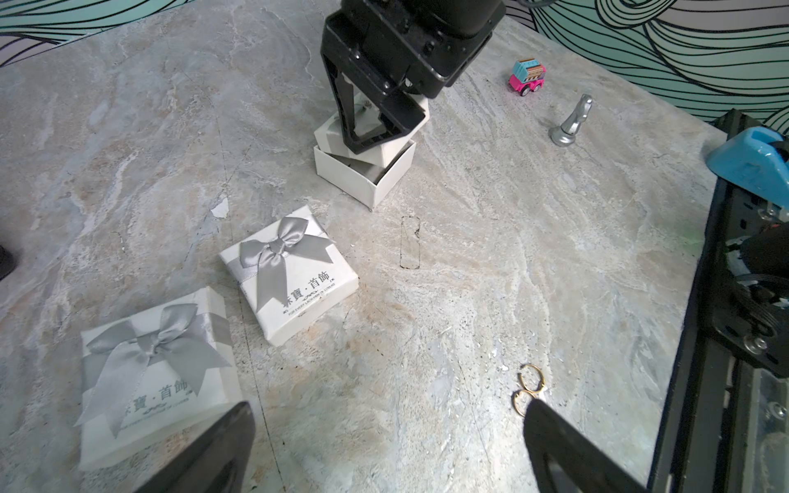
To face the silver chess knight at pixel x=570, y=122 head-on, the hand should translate 8.7 inches right and 2.6 inches up.
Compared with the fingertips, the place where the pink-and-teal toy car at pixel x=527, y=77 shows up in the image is higher.
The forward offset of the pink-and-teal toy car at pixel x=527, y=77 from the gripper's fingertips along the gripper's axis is 14.4 inches.
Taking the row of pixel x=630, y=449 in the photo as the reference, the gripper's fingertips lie above it.
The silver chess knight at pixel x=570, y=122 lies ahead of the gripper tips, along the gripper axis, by 12.0 inches.
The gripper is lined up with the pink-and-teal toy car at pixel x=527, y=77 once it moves 7.2 inches right and 4.5 inches up.
